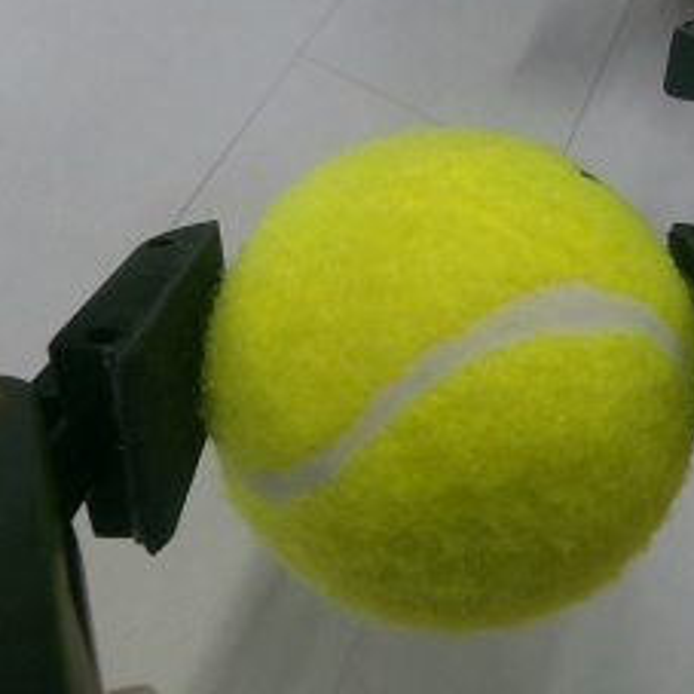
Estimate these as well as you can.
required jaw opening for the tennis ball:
66 mm
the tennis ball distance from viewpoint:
74 mm
